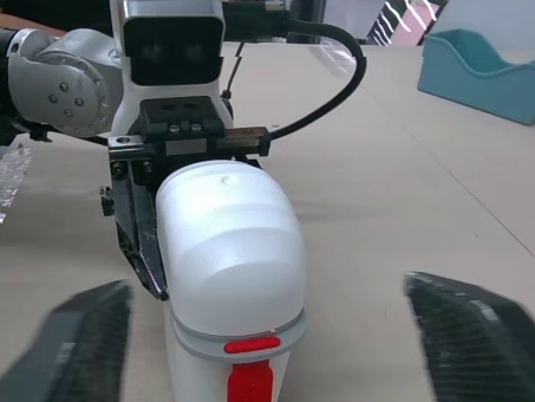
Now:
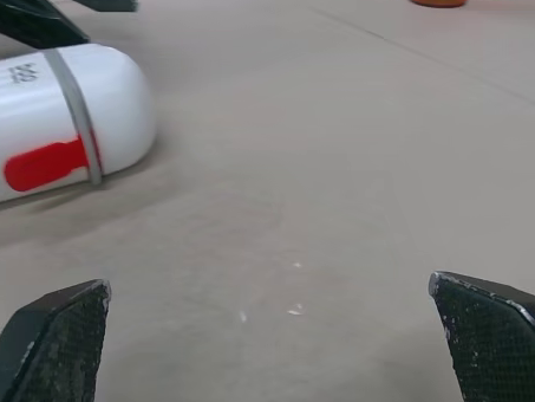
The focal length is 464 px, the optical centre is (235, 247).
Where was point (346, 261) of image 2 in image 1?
out of view
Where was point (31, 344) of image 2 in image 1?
on the gripper
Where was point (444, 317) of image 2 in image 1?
on the gripper
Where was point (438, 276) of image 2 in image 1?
on the gripper
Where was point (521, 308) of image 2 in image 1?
on the gripper
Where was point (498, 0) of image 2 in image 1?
out of view
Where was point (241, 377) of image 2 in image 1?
out of view
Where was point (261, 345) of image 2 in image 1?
out of view
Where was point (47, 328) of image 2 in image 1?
on the gripper
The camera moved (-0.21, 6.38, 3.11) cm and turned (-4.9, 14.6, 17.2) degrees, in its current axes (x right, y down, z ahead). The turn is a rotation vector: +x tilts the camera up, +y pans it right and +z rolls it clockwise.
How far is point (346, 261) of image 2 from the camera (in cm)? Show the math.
Same point in image 1: out of view, so can't triangulate
Estimated depth ~ 15.5 cm
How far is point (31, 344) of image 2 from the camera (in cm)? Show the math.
Same point in image 1: it moves with the camera, so can't triangulate
Estimated depth ~ 6.6 cm
